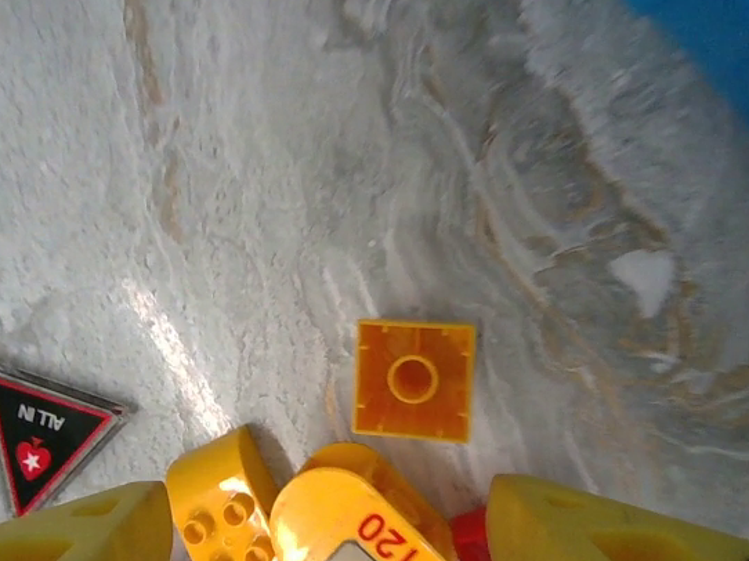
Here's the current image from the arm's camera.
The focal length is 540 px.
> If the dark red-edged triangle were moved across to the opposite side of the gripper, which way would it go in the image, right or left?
right
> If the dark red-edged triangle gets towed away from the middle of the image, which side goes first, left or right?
left
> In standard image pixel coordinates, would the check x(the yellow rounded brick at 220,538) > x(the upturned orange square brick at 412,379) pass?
no
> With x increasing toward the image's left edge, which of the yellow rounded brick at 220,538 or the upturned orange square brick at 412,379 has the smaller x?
the upturned orange square brick
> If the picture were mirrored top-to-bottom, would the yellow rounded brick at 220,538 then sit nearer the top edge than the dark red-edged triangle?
yes
